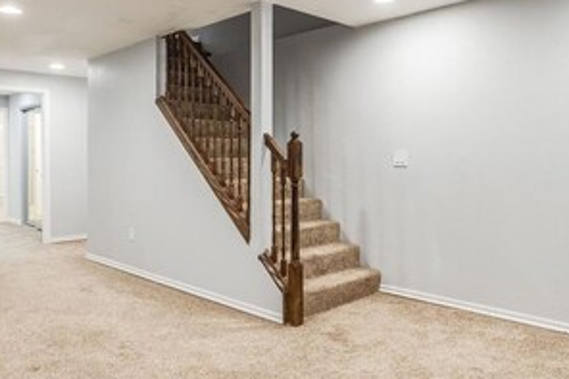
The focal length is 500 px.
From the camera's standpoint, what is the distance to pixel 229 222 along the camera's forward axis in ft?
13.5

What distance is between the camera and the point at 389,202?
4.22m

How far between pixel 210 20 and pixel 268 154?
135 centimetres

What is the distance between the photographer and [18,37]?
4791mm

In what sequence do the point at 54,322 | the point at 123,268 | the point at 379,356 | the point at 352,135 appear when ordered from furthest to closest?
the point at 123,268
the point at 352,135
the point at 54,322
the point at 379,356

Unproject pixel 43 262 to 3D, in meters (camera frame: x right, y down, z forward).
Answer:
(-2.68, 0.79, 5.82)

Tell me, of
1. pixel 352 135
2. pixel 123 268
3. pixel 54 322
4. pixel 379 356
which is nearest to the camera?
pixel 379 356

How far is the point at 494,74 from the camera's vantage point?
3.50 metres

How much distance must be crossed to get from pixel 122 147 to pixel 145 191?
0.64 meters

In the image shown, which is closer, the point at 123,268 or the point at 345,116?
the point at 345,116

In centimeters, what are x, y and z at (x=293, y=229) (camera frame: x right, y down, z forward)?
(7, 27, 358)

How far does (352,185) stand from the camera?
4481mm

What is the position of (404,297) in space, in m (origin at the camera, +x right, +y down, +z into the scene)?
(0.99, 0.86, 4.14)

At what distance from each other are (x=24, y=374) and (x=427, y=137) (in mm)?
3076

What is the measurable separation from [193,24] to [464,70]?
2327mm

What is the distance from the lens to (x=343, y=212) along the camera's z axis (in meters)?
4.60

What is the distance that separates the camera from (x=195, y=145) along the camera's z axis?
4411 mm

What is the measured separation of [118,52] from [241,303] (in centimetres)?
308

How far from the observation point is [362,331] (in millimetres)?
3370

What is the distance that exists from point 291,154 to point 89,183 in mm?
3297

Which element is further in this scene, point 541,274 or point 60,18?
point 60,18

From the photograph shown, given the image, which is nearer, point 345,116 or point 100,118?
point 345,116

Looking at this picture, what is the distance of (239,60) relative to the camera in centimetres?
590
